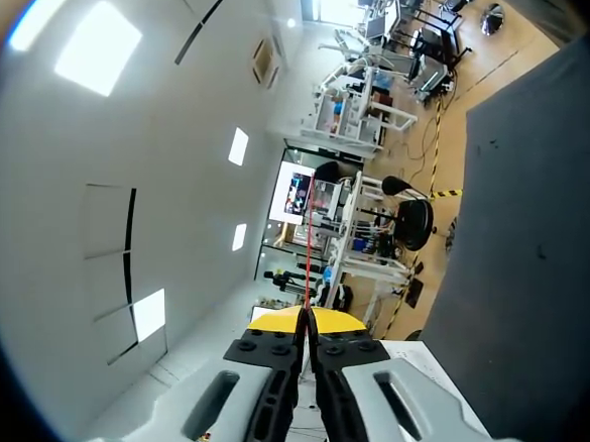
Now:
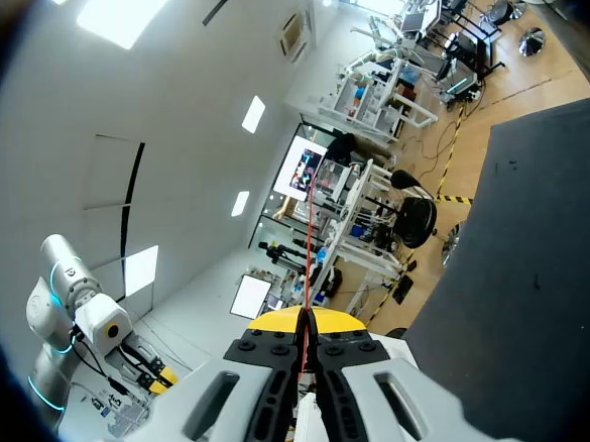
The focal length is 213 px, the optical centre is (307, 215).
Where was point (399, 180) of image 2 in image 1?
[390, 186]
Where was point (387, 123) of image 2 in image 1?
[370, 133]
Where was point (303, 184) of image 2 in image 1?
[297, 208]
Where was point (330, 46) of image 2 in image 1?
[301, 67]
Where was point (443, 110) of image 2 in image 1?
[421, 109]
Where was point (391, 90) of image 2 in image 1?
[368, 99]
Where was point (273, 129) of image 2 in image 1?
[260, 158]
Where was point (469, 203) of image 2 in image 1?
[461, 193]
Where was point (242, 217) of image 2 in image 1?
[243, 250]
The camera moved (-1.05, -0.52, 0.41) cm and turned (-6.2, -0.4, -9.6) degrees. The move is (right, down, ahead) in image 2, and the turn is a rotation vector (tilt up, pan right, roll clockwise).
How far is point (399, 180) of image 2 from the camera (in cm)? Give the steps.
Match in image 1: (390, 186)
Lens distortion: too large to triangulate
Estimated depth ≈ 116.5 cm
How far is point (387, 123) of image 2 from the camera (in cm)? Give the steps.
Match in image 1: (370, 133)
Lens distortion: too large to triangulate
Estimated depth ≈ 398.1 cm
